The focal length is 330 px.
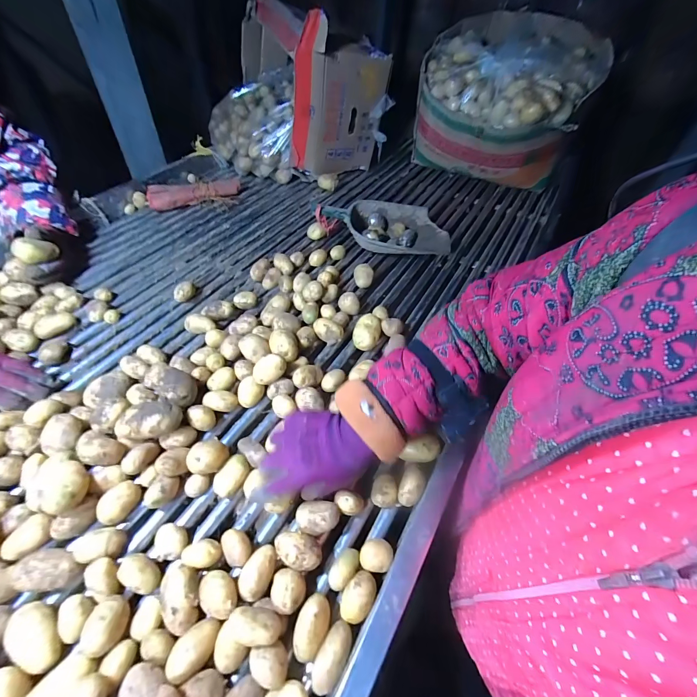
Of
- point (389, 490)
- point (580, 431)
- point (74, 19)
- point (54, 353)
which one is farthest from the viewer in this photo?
point (74, 19)

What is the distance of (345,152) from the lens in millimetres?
993

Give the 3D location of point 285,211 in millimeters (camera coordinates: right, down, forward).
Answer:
(-173, -377, 917)

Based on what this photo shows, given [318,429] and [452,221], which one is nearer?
[318,429]

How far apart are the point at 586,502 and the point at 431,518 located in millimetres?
213

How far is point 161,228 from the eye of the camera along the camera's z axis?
0.840 metres

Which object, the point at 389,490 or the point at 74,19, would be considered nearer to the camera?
the point at 389,490

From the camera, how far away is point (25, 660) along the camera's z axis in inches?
12.58

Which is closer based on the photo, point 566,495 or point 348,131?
point 566,495

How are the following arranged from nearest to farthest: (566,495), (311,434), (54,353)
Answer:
(566,495)
(311,434)
(54,353)

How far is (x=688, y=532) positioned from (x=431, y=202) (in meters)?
0.979

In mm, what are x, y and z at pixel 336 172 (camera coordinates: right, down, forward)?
(-39, -552, 1039)

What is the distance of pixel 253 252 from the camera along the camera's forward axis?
792 mm

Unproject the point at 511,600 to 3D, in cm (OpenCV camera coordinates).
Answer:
(12.7, 19.7, 25.9)

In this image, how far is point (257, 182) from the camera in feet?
3.288

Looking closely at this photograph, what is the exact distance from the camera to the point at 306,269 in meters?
0.764

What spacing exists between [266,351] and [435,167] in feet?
2.973

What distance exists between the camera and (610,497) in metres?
0.188

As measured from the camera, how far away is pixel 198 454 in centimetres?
41.9

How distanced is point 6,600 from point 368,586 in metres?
0.391

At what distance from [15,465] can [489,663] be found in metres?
0.604

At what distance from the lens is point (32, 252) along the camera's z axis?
598mm

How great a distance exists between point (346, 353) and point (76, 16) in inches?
37.17
